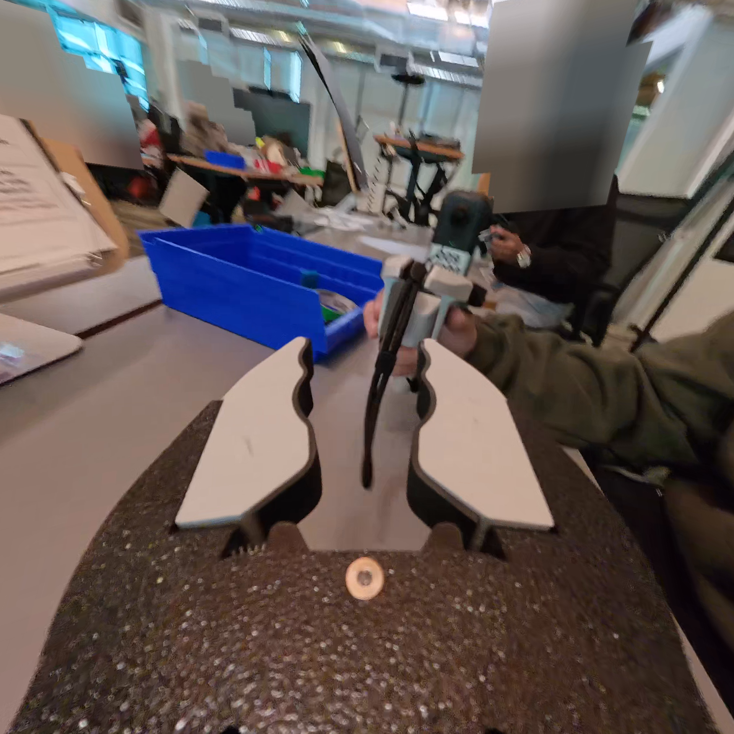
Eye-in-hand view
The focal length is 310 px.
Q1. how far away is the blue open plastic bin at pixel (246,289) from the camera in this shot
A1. Close to 373 mm.

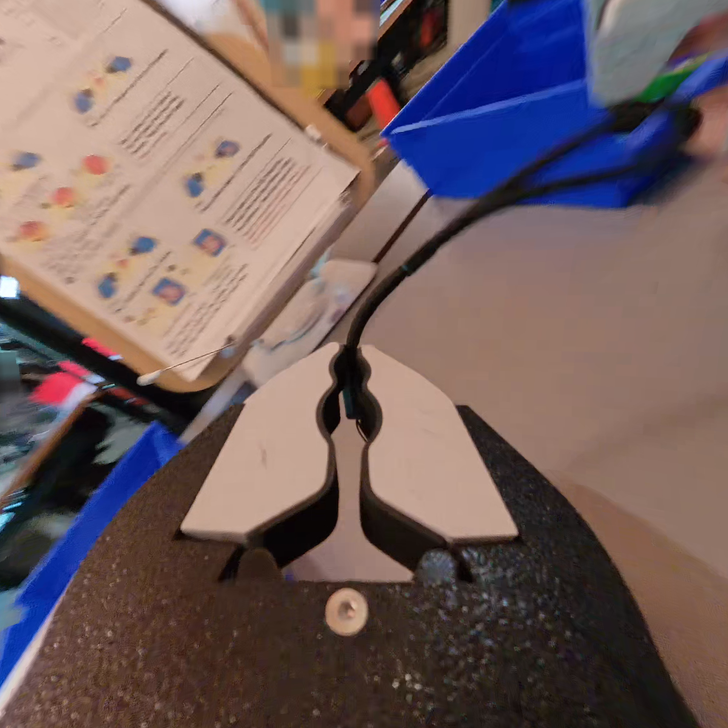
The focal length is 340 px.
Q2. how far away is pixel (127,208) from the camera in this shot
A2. Close to 328 mm.

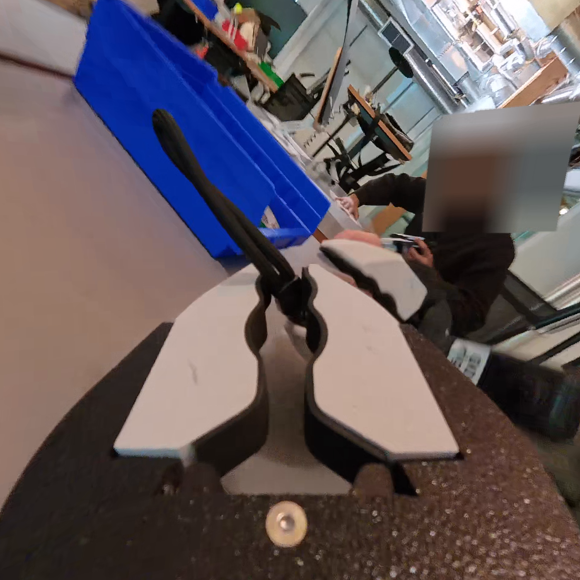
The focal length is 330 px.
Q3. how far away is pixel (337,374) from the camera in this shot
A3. Close to 78 mm.

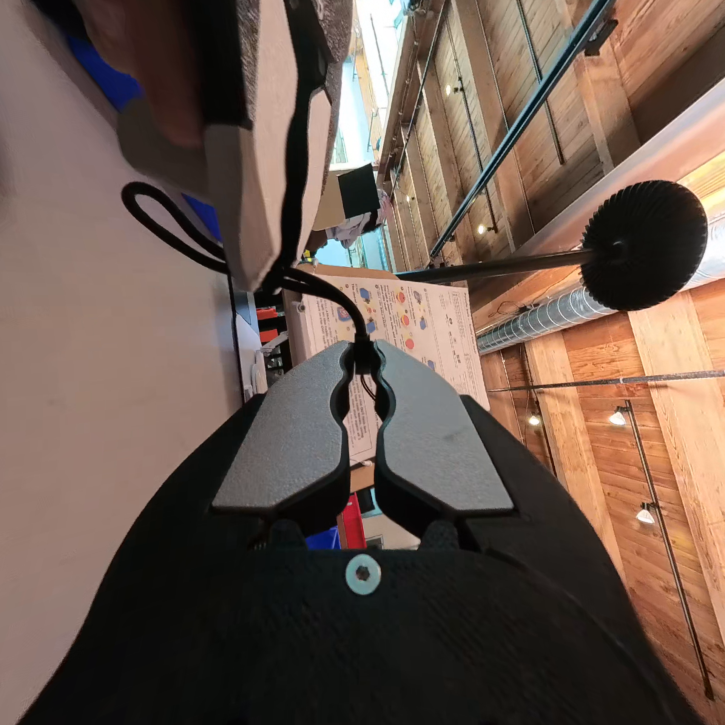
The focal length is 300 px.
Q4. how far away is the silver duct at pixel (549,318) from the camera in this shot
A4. Close to 2464 mm.

